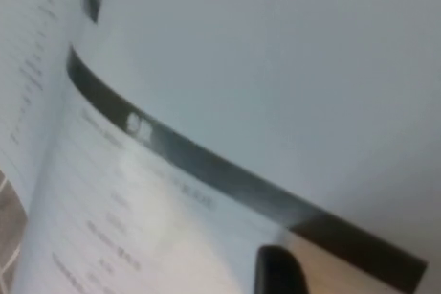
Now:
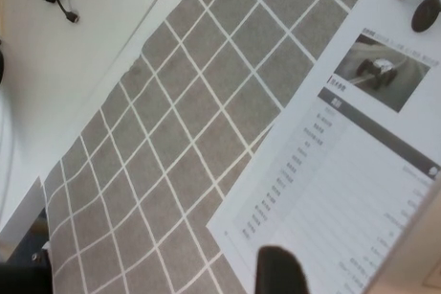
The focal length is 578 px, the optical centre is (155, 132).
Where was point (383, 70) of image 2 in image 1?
out of view
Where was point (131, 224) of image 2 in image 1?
out of view
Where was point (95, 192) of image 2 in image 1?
out of view
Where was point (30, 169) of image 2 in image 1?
out of view
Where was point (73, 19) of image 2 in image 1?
out of view
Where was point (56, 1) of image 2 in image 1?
out of view
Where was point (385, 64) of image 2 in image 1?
out of view
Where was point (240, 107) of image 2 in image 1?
out of view
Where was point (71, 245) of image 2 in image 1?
out of view
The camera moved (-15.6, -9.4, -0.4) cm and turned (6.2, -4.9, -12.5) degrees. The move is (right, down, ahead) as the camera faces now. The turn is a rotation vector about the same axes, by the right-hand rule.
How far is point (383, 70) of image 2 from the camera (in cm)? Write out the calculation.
Match in image 1: out of view, so can't triangulate
Depth ≈ 33.8 cm
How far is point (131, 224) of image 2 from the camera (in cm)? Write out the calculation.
Match in image 1: out of view, so can't triangulate
Depth ≈ 51.7 cm
